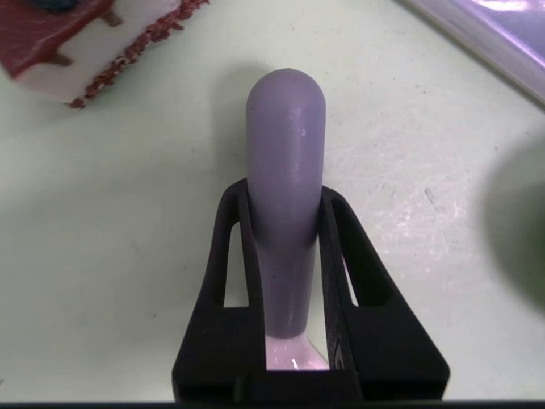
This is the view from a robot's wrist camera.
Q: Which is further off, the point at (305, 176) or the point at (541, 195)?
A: The point at (541, 195) is further.
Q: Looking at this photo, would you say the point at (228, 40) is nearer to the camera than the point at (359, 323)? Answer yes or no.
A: No.
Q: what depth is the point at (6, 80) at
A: That's 12.0cm.
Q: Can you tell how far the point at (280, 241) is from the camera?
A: About 11.7cm.
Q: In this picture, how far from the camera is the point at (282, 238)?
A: Roughly 11.7cm.
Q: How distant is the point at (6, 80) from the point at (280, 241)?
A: The distance is about 10.9cm.
